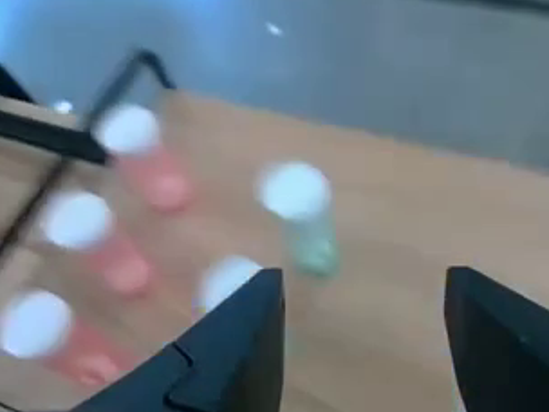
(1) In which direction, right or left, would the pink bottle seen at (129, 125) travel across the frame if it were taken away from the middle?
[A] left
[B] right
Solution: A
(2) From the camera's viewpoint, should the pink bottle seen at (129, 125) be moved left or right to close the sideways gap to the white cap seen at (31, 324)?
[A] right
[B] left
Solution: B
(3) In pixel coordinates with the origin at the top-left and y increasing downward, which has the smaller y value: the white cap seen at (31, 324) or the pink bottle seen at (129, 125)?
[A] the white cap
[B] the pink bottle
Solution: B
